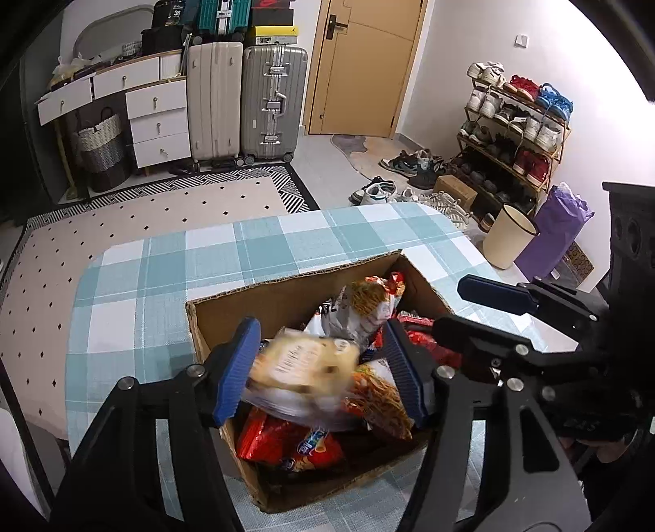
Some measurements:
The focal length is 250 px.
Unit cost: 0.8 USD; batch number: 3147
**What's the camera depth reading for the open cardboard box at pixel (266, 303)? Roughly is fine. Answer in a sentence.**
The open cardboard box at pixel (266, 303) is at a depth of 9 inches.

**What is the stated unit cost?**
0.8 USD

**How far apart, point to point, are the cream cake packet at pixel (303, 364) and the shoe rack at pixel (516, 122)? Roughly is fine. Answer in a sentence.**
The distance of the cream cake packet at pixel (303, 364) from the shoe rack at pixel (516, 122) is about 73 inches.

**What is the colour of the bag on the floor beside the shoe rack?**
Purple

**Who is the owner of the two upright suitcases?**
The photo does not show who owns the suitcases.

**What is the distance between the camera and the cream bin at pixel (505, 235)? Roughly is fine. Answer in a sentence.**
In this image, the depth of the cream bin at pixel (505, 235) is roughly 47 inches.

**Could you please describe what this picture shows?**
Two black gripper arms with blue tips are positioned over an open cardboard box of packaged snacks on a checked tablecloth, in a room with suitcases, a shoe rack and a door.

